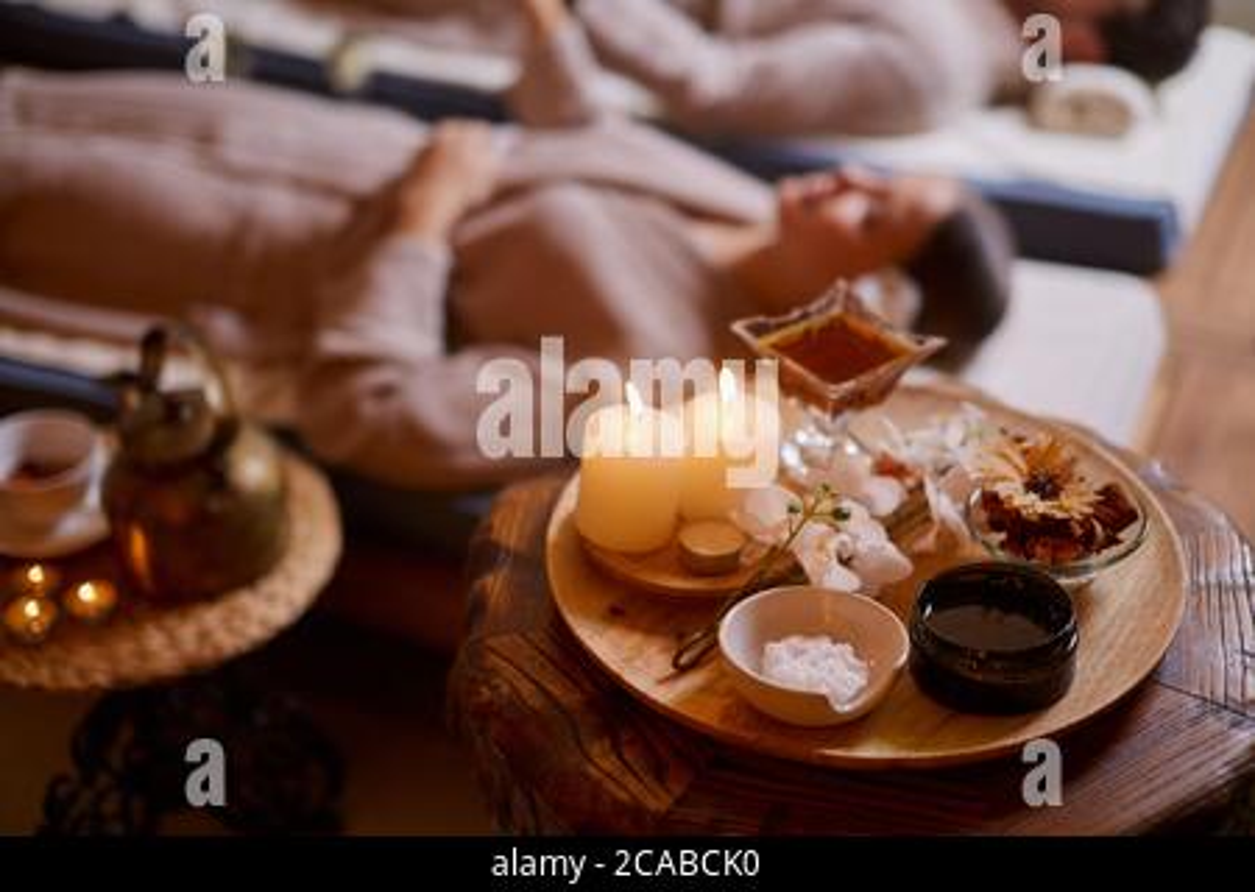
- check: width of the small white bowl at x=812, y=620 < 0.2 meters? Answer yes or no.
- Yes
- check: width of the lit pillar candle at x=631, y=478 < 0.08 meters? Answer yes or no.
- Yes
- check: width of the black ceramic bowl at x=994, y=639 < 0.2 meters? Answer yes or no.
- Yes
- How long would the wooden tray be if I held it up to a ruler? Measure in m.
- Somewhere around 0.315 meters.
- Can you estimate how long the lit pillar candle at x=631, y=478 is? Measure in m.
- around 0.093 meters
